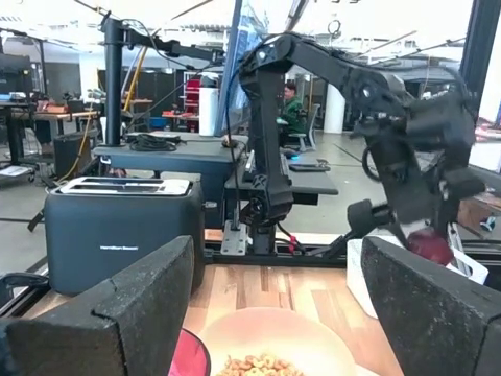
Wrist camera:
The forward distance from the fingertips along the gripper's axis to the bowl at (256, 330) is 24.6 centimetres.
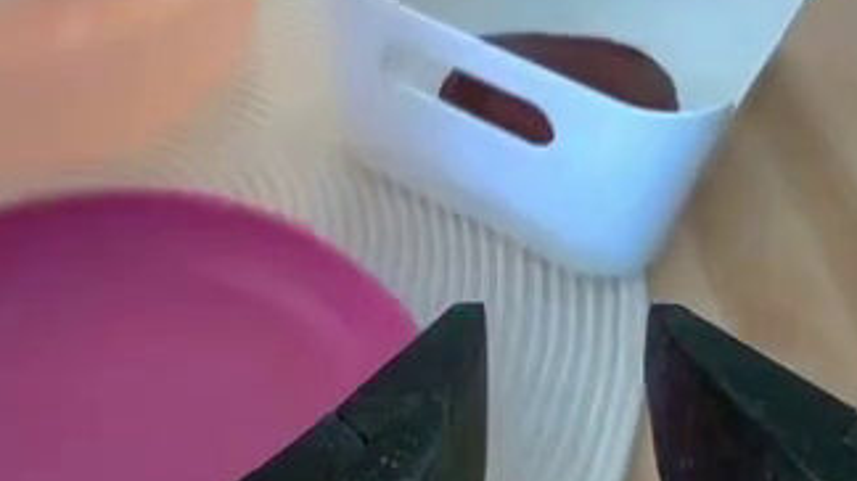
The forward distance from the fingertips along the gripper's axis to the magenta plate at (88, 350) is 11.6 centimetres.
